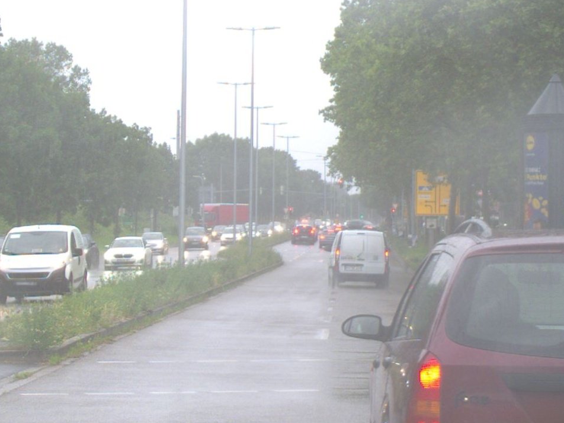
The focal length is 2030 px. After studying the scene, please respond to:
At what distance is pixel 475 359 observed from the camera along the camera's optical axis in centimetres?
739

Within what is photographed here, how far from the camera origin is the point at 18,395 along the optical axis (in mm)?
17542

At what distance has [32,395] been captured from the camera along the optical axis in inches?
692

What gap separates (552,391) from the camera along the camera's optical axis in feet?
24.1

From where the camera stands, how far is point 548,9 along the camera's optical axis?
178ft

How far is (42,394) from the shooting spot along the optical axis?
18.4 meters

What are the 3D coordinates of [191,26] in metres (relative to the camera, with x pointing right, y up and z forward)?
(-0.79, 1.58, 17.57)

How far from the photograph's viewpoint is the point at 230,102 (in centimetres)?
1771

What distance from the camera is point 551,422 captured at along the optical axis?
731cm

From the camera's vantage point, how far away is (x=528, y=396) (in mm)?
7310
